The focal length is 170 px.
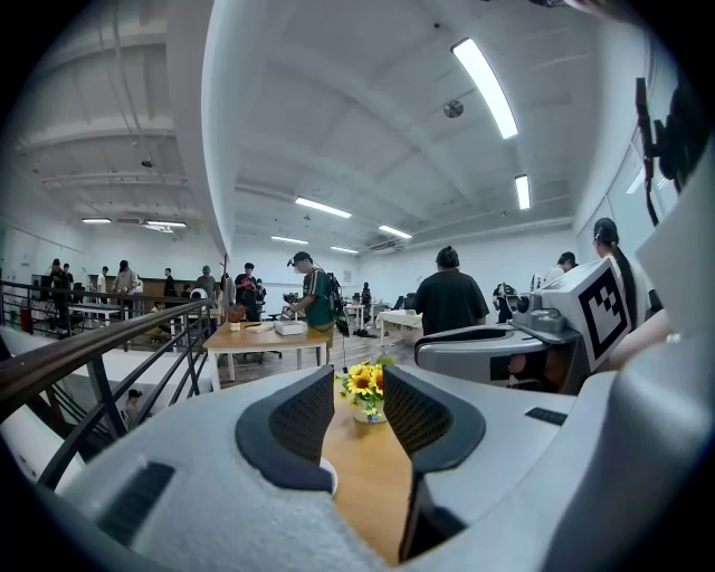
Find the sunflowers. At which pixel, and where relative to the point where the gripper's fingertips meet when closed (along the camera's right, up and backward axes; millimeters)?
(365, 384), offset (14, -231, -330)

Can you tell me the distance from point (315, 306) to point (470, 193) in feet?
13.33

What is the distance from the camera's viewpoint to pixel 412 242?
509.2cm

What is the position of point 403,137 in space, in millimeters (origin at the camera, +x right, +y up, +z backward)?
(689, 2237, -2026)

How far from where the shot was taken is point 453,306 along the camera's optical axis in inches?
45.69

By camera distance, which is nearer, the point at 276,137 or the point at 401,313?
the point at 276,137

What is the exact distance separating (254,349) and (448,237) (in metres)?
5.03

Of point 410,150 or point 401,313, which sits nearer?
point 410,150

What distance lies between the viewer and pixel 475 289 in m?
1.16

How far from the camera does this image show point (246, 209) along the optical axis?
3.59 meters

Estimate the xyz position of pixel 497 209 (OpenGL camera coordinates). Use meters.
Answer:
(3.402, 1.858, -3.220)

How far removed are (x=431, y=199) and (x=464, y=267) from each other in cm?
209.2

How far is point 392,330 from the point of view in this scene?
4.44 metres

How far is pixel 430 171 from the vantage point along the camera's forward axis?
2.69 metres

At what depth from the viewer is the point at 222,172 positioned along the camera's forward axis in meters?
1.55

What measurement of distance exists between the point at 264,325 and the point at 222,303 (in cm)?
94.9

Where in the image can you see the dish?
(334, 477)

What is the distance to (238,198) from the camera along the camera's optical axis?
3.10 meters

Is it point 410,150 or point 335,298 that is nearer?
point 335,298
